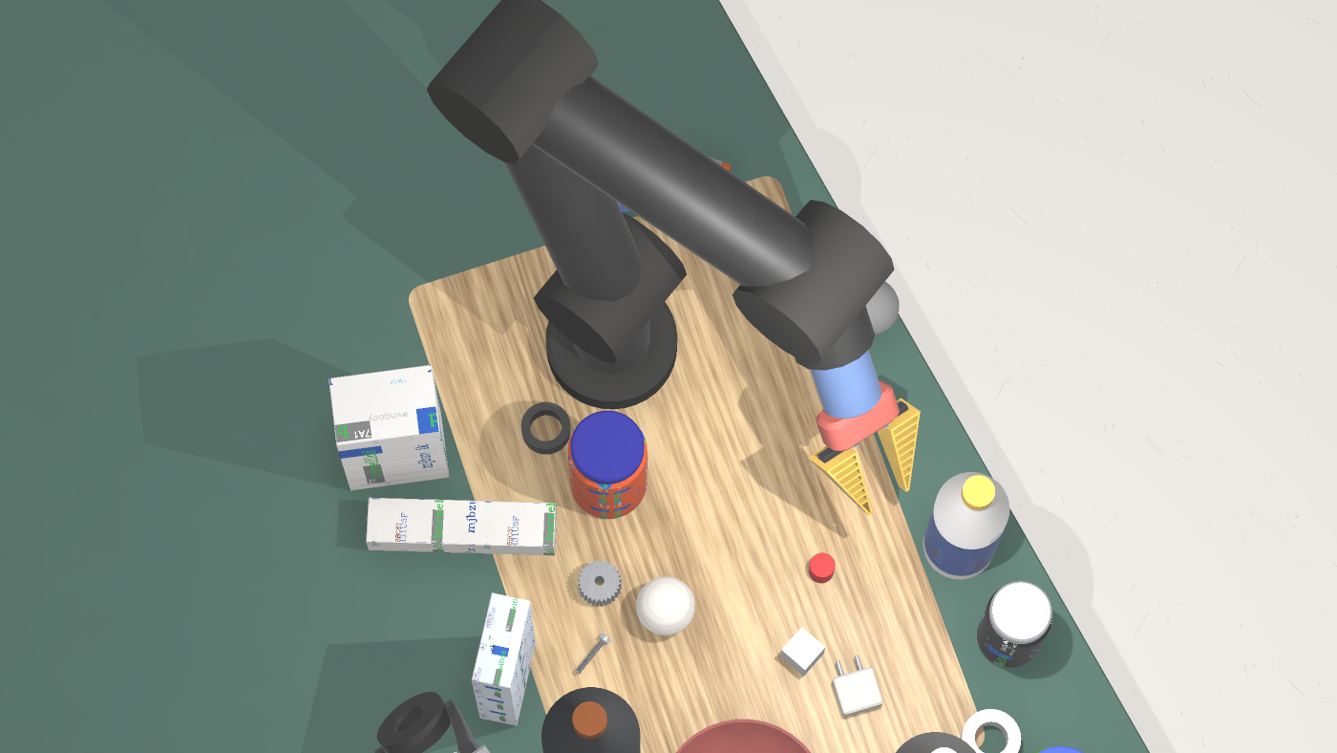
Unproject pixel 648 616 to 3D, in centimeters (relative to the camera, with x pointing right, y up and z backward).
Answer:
(-1.9, -22.9, -319.3)

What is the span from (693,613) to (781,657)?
98 mm

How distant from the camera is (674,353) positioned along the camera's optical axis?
129.38 inches

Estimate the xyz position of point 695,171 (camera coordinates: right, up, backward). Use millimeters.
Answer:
(23, 175, -2855)

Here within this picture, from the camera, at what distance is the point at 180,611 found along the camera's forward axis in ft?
10.626

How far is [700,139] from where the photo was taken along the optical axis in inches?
133.31

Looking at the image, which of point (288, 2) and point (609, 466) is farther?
point (288, 2)

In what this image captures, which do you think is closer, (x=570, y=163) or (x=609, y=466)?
(x=570, y=163)

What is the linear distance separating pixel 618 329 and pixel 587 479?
15.7 centimetres

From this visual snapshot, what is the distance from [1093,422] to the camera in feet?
13.194

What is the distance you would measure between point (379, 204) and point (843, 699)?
2.247ft

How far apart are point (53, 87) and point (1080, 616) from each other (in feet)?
4.493

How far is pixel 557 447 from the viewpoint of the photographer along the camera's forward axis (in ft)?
10.744

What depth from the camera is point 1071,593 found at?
12.990 feet

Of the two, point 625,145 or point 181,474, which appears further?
point 181,474

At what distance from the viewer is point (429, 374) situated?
3140mm

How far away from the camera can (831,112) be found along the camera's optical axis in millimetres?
4136
